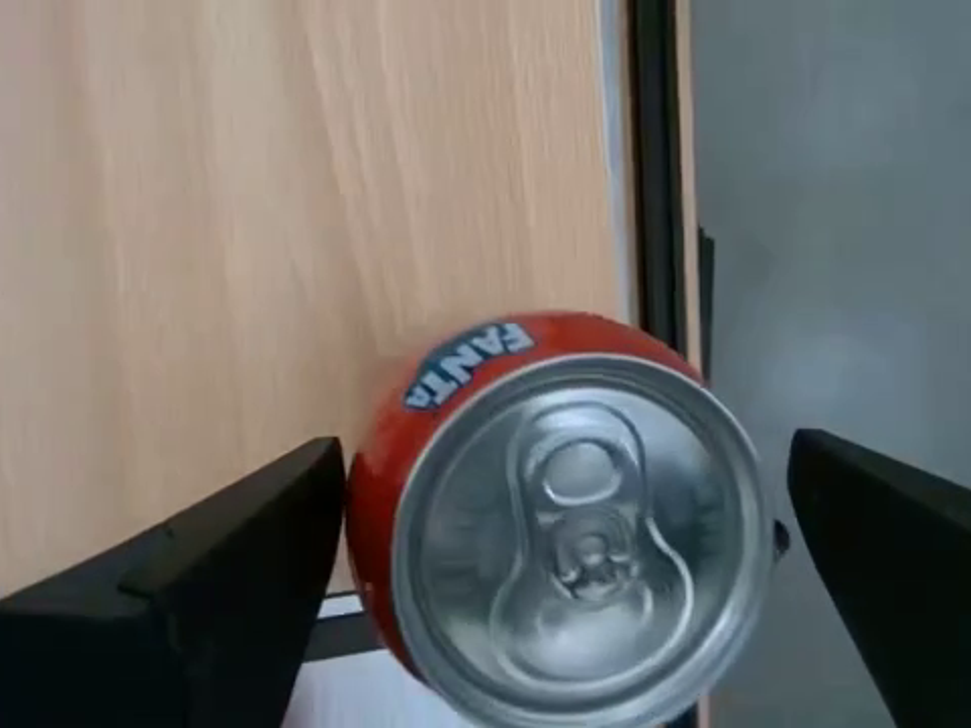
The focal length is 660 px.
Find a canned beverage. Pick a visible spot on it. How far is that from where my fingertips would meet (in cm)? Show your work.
Where the fingertips would meet: at (566, 475), depth ≈ 10.9 cm
Canned beverage: at (561, 549), depth ≈ 8.9 cm
Forward = object depth − fingertip depth = 8.9 − 10.9 = -2.0 cm
Right of the fingertips ≈ -0.3 cm
Down from the fingertips ≈ 0.7 cm
Distance = √(forward² + right² + down²) = √((-2.0)² + (-0.3)² + 0.7²) = 2.1 cm
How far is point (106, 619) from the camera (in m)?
0.053
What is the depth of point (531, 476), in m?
0.089
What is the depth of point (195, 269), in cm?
18.7
